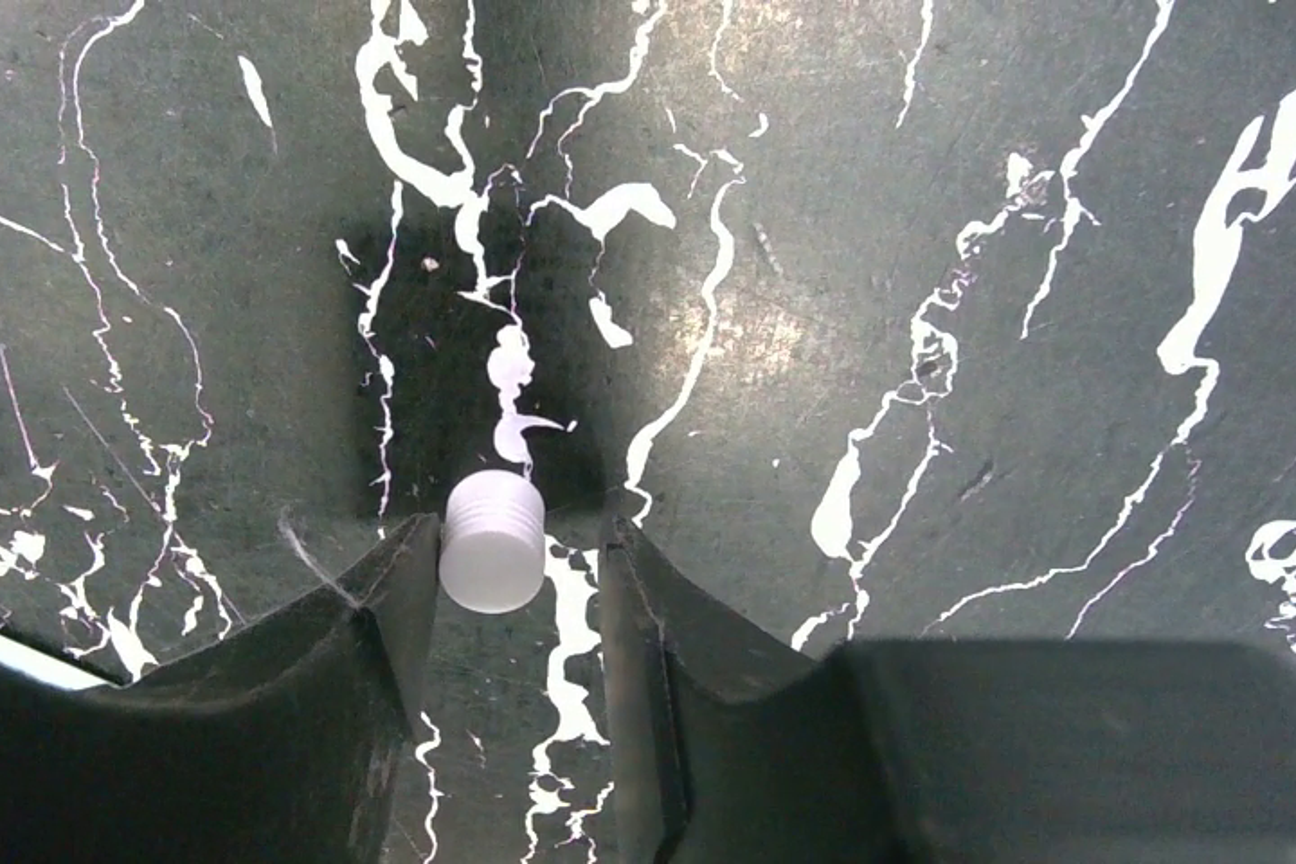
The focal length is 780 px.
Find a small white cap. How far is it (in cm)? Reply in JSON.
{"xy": [494, 522], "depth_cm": 14.4}
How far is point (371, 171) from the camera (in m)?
0.129
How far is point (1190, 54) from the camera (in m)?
0.123
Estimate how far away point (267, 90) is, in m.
0.123
